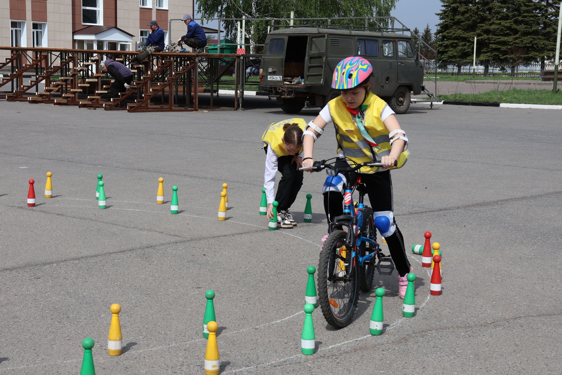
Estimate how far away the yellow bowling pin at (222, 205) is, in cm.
750.8
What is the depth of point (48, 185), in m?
8.46
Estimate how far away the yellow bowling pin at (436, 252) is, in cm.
548.0
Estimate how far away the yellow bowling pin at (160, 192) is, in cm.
835.2
